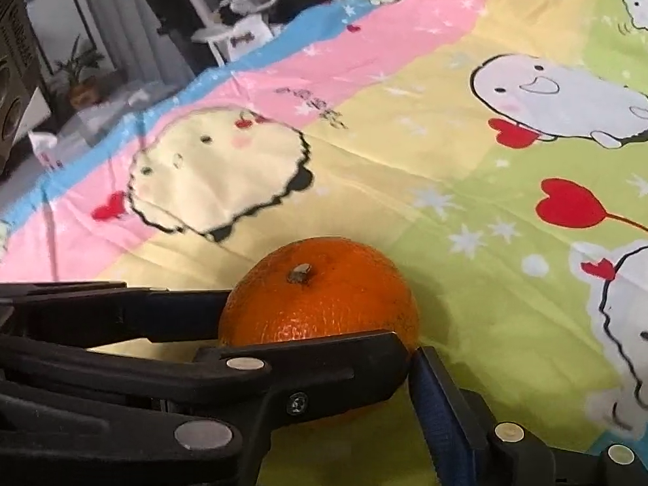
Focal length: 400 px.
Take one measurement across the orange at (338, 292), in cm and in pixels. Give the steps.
Real span ≈ 5.5 cm
Endpoints: (233, 290), (412, 295)
Span in the image = √((412 - 233)² + (295 - 290)²) = 179 px
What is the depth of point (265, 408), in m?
0.065
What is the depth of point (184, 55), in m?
1.169
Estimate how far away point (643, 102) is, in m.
0.238
